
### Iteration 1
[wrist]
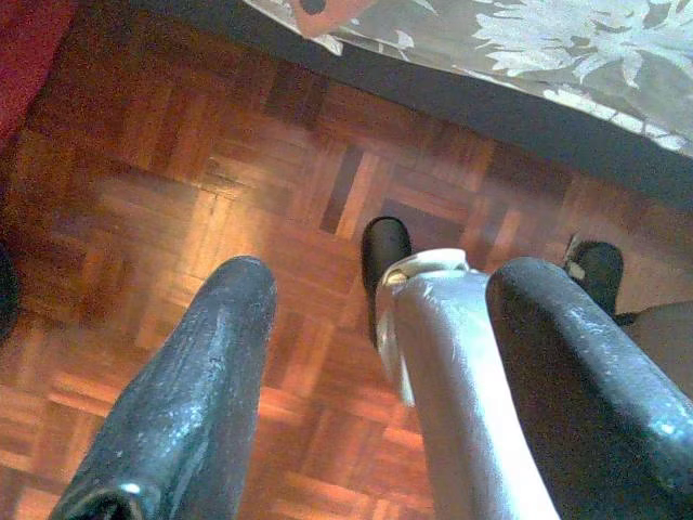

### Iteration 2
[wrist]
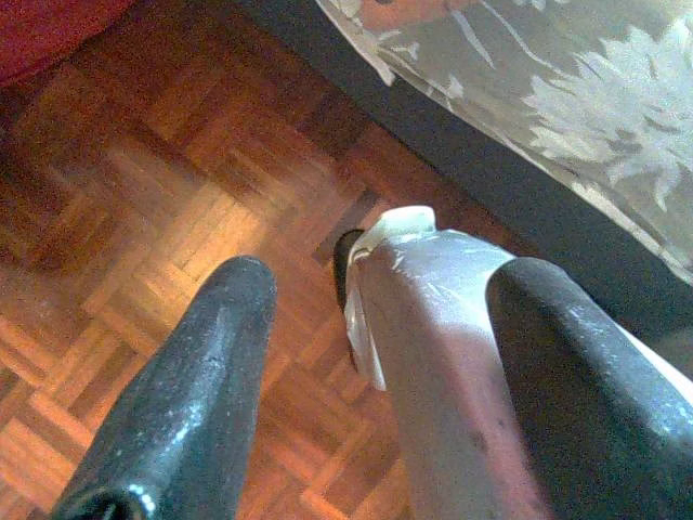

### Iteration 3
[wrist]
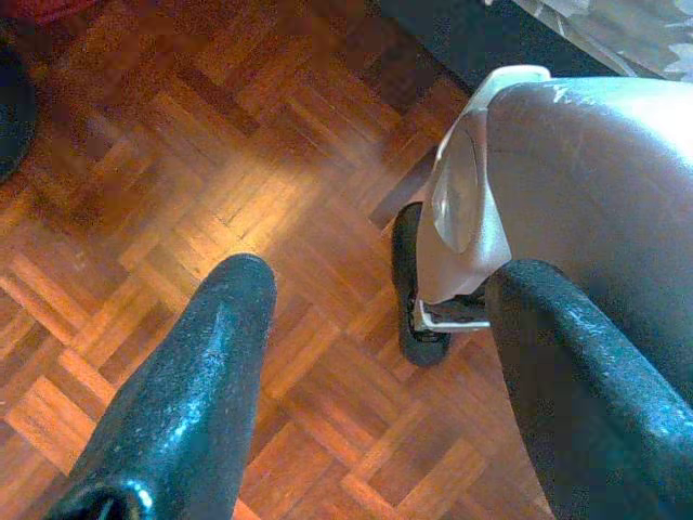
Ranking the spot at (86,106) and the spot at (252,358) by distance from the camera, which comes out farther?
That's the spot at (86,106).

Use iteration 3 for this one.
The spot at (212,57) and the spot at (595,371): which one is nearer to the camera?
The spot at (595,371) is closer to the camera.

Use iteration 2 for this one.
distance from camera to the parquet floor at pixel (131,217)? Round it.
About 60 centimetres from the camera.

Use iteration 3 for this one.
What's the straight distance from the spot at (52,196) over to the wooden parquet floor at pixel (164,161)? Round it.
They're about 15 centimetres apart.

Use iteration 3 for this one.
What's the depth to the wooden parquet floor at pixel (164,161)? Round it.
That's 56 centimetres.

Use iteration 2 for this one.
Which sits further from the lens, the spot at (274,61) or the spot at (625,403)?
The farther one is the spot at (274,61).

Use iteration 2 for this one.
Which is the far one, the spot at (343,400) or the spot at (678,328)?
The spot at (343,400) is farther.

